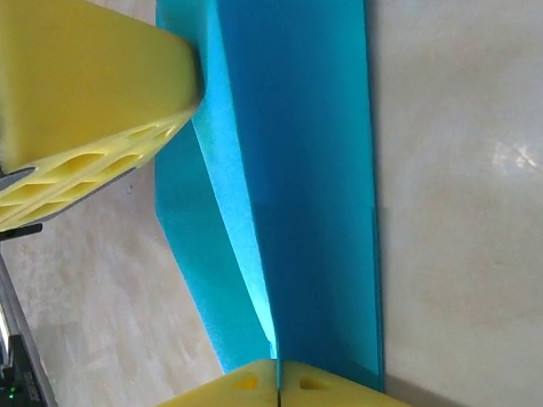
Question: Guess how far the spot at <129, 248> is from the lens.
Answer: 7 in

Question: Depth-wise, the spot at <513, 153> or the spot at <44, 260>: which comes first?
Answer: the spot at <513, 153>

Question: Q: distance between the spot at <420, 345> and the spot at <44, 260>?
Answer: 13 in

